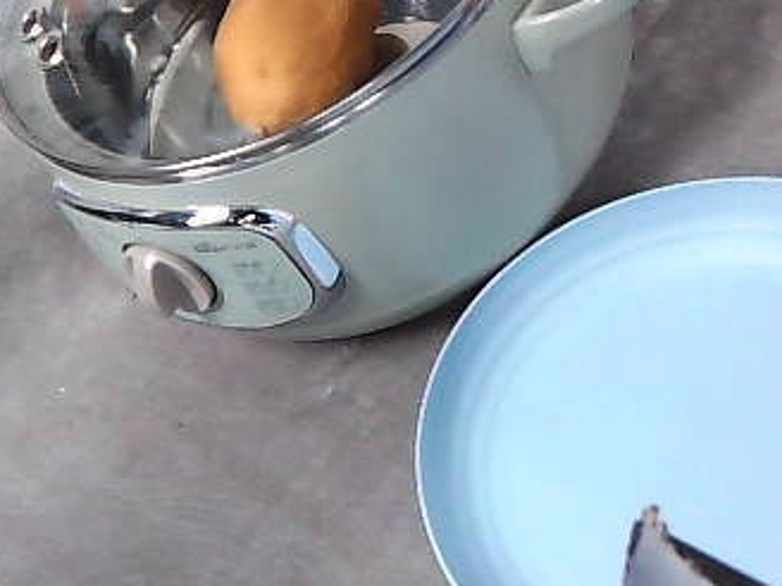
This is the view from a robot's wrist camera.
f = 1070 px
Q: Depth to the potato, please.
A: 42.4 centimetres.
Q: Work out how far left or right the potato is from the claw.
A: Right: 1.8 centimetres.
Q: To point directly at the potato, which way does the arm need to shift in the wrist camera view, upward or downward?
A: Up.
